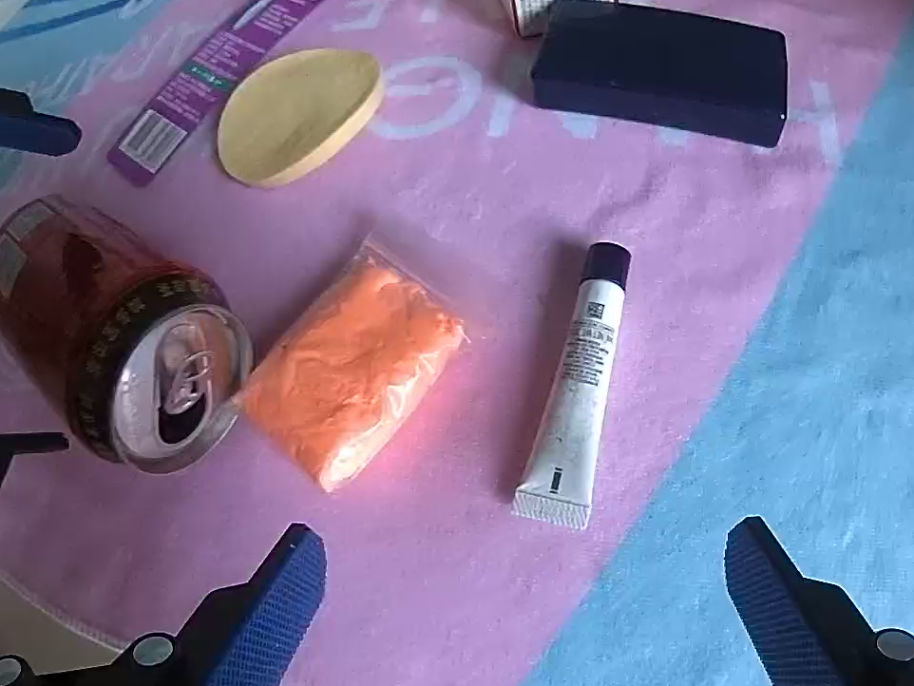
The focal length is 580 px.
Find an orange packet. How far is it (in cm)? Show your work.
Position in the image: (367, 352)
Endpoints: (282, 447), (427, 287)
Size in the image = sqrt((427 - 282)^2 + (447 - 287)^2) = 216 px
Actual size ≈ 6.2 cm
Distance from the camera = focal length * actual size / size in the image = 580 * 6.2 / 216 = 16.6 cm
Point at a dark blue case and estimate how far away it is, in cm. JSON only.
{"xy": [615, 60], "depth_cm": 18.1}
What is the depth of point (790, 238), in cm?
17.4
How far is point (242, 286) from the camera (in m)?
0.192
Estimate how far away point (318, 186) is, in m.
0.202
